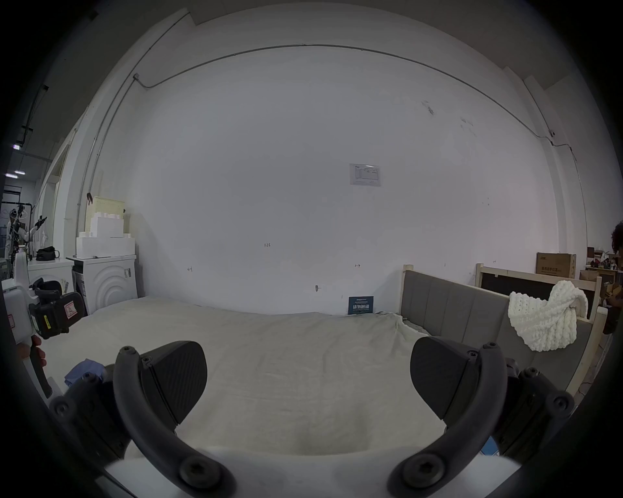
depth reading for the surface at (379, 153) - 1.2 m
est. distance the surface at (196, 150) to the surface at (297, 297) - 1.5 m
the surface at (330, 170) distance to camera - 1.2 m
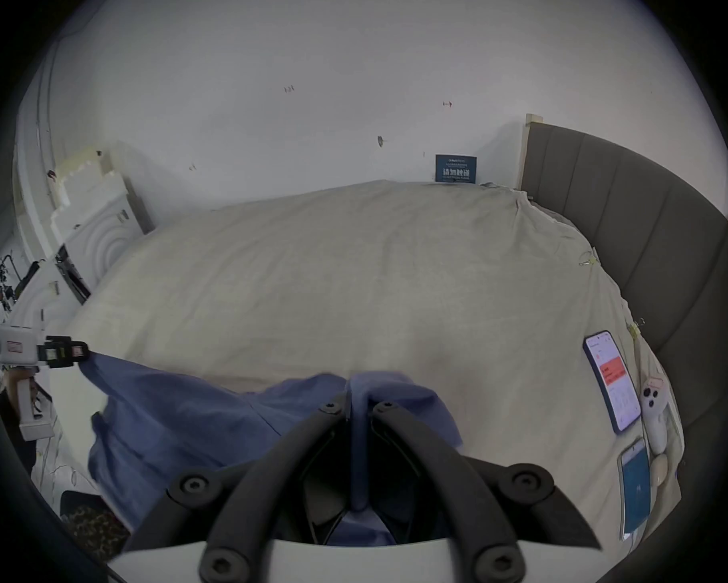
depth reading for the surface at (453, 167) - 0.8 m
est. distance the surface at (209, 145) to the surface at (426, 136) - 1.0 m
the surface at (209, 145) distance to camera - 0.8 m
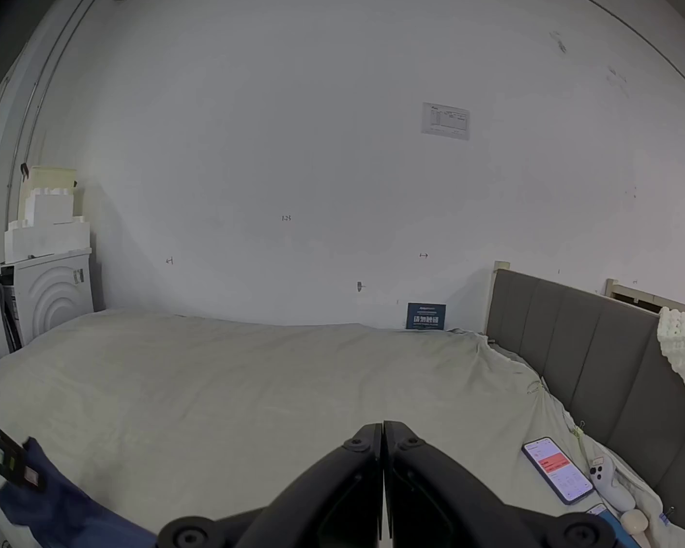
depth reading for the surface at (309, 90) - 1.1 m
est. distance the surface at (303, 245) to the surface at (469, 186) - 0.8 m
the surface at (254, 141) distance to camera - 1.2 m
